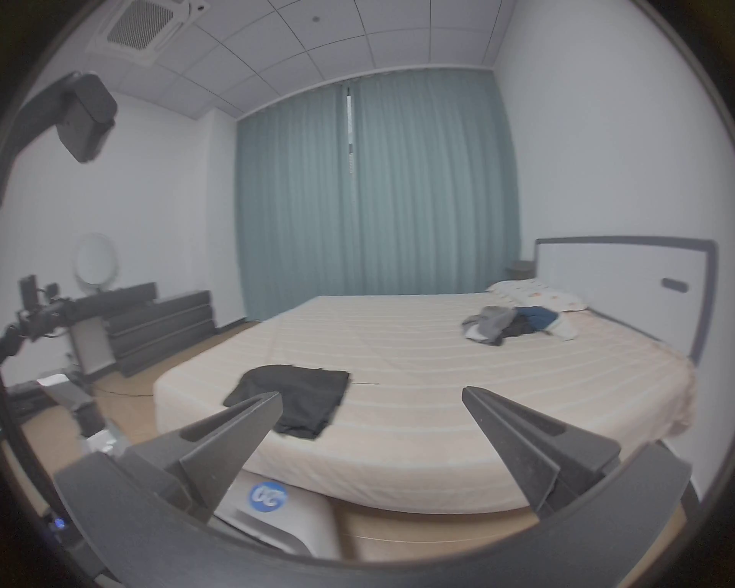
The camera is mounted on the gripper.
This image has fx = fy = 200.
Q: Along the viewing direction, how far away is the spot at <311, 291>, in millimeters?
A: 2188 mm from the camera.
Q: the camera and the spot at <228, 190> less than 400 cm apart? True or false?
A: true
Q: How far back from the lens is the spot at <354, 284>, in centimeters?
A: The depth is 207 cm.
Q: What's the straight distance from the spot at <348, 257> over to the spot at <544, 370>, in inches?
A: Around 72 in.
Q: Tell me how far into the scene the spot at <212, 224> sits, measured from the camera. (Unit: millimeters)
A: It's roughly 1925 mm from the lens.
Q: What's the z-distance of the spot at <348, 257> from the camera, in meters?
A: About 2.02 m from the camera.
